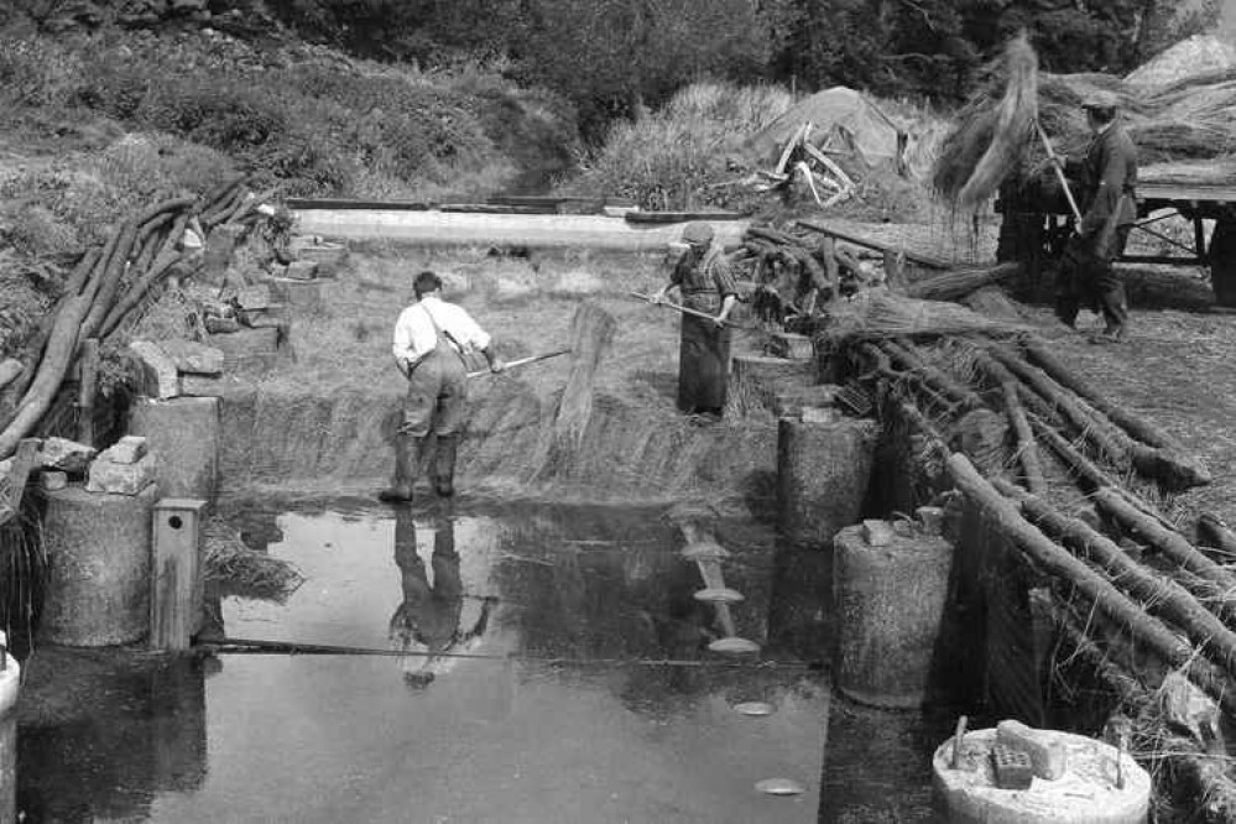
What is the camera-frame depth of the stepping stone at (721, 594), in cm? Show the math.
Edges: (693, 595), (744, 596)
Physical size across the view ≈ 31.2 cm
Size in pixels = √((744 - 693)² + (596 - 595)²) = 51 px
Focal length ≈ 1620 px
Distance = focal length × physical size / size in pixels = 1620 × 31.2 / 51 = 991.1 cm
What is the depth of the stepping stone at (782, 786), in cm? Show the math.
Edges: (754, 786), (804, 789)
Physical size across the view ≈ 21.9 cm
Size in pixels = √((804 - 754)² + (789 - 786)²) = 50 px
Distance = focal length × physical size / size in pixels = 1620 × 21.9 / 50 = 709.6 cm
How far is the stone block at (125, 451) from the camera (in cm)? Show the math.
Edges: (101, 451), (145, 454)
Physical size across the view ≈ 23.7 cm
Size in pixels = √((145 - 101)² + (454 - 451)²) = 44 px
Distance = focal length × physical size / size in pixels = 1620 × 23.7 / 44 = 872.6 cm
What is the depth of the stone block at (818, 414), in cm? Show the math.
Edges: (800, 414), (834, 415)
Physical size across the view ≈ 23.4 cm
Size in pixels = √((834 - 800)² + (415 - 414)²) = 34 px
Distance = focal length × physical size / size in pixels = 1620 × 23.4 / 34 = 1114.9 cm
